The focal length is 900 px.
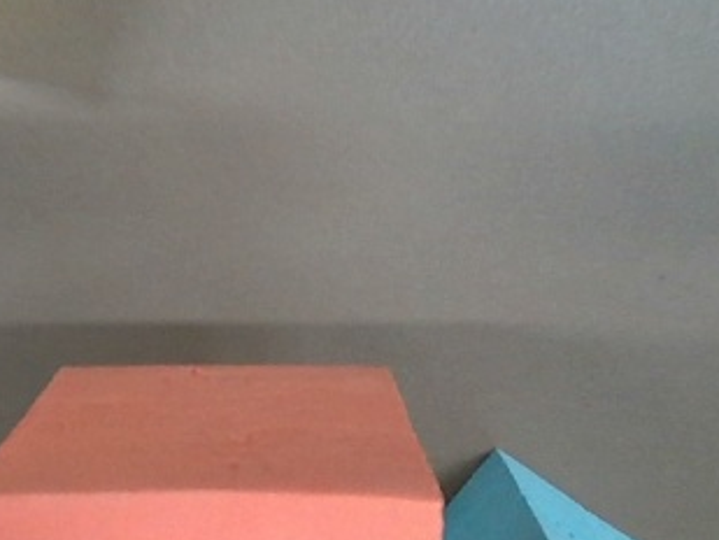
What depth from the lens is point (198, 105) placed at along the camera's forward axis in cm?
21.0

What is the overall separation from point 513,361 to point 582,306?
0.023 m

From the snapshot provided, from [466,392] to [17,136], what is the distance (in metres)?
0.129

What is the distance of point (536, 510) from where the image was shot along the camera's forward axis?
0.214 meters

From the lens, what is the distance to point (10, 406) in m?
0.225

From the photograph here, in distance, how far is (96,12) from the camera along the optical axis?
202 millimetres

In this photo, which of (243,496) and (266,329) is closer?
(243,496)

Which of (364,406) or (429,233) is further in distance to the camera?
(429,233)

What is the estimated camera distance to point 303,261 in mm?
223

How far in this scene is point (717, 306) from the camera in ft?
0.783

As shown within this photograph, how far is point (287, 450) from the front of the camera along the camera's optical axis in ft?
0.406

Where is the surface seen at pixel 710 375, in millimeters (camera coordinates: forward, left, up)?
(244, -92, -28)

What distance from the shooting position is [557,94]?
0.219 m

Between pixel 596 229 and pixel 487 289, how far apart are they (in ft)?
0.101

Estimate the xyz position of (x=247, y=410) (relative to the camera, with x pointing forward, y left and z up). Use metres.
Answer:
(0.140, 0.018, -0.022)

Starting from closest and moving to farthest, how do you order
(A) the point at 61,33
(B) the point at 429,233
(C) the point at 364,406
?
(C) the point at 364,406, (A) the point at 61,33, (B) the point at 429,233

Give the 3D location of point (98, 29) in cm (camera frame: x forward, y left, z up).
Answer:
(20.3, 6.0, 5.5)

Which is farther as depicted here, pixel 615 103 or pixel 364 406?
pixel 615 103

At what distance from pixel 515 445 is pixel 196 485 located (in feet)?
0.488

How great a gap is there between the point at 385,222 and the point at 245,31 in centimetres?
5.6

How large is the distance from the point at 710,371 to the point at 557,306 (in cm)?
4.6

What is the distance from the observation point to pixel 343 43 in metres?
0.210

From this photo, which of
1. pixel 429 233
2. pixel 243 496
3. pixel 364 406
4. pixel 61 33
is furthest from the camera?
pixel 429 233
